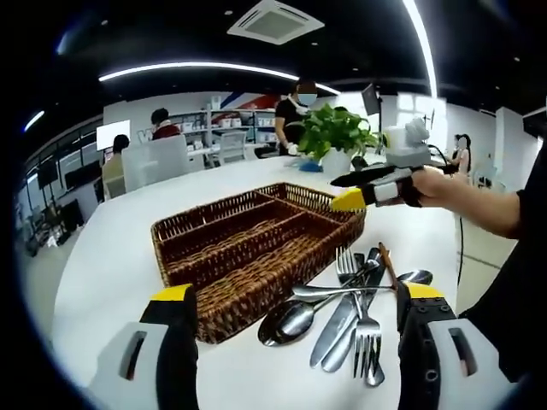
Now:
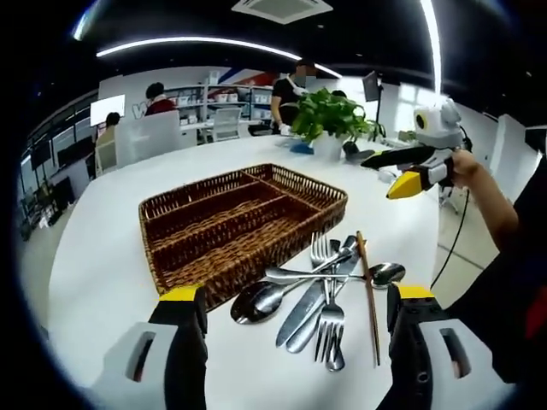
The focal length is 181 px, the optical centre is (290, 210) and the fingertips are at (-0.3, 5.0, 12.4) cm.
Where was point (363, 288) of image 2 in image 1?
[393, 298]
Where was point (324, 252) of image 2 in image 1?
[350, 266]
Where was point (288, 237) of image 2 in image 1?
[313, 254]
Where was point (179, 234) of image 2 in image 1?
[196, 256]
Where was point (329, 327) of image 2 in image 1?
[366, 341]
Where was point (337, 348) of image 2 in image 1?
[375, 362]
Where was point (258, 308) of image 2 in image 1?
[287, 329]
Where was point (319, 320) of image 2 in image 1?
[354, 335]
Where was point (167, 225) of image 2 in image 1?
[183, 247]
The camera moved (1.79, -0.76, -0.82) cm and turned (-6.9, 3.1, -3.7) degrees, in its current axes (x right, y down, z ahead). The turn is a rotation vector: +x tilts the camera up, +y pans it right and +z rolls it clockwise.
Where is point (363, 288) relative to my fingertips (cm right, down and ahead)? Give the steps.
Match in image 1: (393, 298)
Lens distortion: too large to triangulate
Depth ≈ 21.6 cm
Right of the camera ≈ 9.9 cm
Down from the camera ≈ 10.6 cm
From the fingertips = (right, down, depth) − fingertips = (9.9, 10.6, 21.6) − (-0.3, 5.0, 12.4) = (10.2, 5.6, 9.2) cm
Would closing now pinch that exact spot? no
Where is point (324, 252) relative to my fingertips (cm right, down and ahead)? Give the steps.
Match in image 1: (350, 266)
Lens distortion: too large to triangulate
Depth ≈ 27.5 cm
Right of the camera ≈ 5.3 cm
Down from the camera ≈ 6.6 cm
From the fingertips = (right, down, depth) − fingertips = (5.3, 6.6, 27.5) − (-0.3, 5.0, 12.4) = (5.6, 1.6, 15.1) cm
Would closing now pinch that exact spot? no
